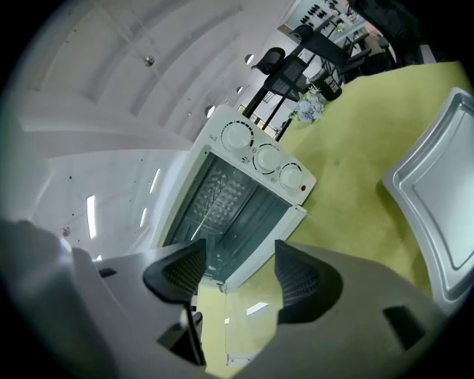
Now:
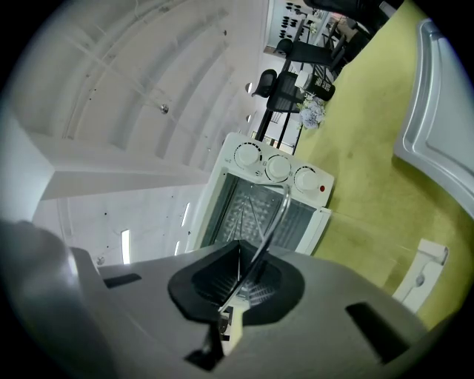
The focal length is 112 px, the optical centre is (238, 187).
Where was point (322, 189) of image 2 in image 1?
[303, 189]
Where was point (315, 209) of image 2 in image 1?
[290, 205]
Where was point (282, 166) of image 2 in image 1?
[272, 159]
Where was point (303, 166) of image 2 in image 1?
[291, 162]
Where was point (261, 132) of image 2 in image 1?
[250, 108]
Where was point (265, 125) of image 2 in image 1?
[256, 102]
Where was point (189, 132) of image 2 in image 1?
[171, 91]
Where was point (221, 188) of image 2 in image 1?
[200, 166]
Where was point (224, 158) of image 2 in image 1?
[209, 134]
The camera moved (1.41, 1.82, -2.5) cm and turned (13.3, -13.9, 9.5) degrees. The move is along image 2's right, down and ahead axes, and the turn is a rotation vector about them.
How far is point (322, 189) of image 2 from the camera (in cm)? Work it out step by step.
In image 1: (303, 189)
Lens distortion: too large to triangulate
Estimated depth ≈ 20.4 cm
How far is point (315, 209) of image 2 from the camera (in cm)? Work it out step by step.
In image 1: (290, 205)
Lens distortion: too large to triangulate
Estimated depth ≈ 21.9 cm
